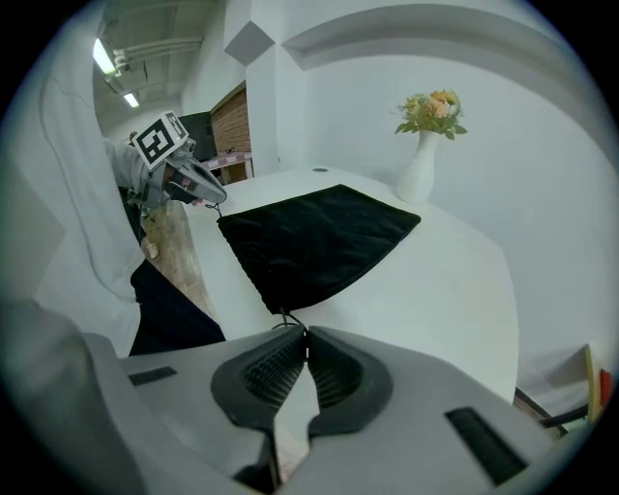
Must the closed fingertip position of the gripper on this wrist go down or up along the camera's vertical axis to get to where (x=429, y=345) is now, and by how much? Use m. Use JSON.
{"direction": "down", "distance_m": 0.046}

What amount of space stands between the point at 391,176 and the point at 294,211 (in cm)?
58.7

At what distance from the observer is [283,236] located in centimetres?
22.4

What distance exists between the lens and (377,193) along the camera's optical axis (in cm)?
39.6

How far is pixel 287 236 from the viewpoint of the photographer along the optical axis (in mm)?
224

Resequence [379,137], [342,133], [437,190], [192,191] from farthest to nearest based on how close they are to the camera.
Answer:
[342,133] → [379,137] → [437,190] → [192,191]

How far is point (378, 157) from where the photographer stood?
1.925 feet

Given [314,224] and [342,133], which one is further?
[342,133]

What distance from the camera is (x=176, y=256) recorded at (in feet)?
3.854

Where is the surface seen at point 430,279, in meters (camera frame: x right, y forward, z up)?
(0.174, 0.172, -0.041)

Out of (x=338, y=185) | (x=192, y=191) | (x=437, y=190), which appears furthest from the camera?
(x=437, y=190)

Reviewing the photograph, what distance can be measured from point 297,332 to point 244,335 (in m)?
0.063

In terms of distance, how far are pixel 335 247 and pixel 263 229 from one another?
120 millimetres

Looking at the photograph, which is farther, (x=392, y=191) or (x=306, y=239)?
(x=392, y=191)

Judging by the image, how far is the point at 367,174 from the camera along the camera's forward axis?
67.6cm

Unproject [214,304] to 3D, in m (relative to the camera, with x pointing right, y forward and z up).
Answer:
(-0.106, 0.143, -0.060)

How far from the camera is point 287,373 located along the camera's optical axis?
80 mm

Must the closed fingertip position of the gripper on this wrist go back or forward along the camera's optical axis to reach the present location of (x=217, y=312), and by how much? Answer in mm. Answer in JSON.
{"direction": "forward", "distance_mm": 29}

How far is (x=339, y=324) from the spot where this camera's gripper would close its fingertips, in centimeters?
5.2

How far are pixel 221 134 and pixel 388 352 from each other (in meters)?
2.741

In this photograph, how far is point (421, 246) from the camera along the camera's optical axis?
0.738 feet

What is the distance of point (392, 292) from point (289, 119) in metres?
1.031

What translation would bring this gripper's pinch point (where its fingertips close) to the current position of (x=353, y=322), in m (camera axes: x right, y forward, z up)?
(0.052, 0.030, -0.019)

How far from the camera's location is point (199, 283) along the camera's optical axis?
38.27 inches

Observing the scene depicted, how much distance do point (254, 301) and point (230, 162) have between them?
4.903 feet

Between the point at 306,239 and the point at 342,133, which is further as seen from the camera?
the point at 342,133

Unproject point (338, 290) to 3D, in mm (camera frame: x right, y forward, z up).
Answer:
(33, 160, -45)
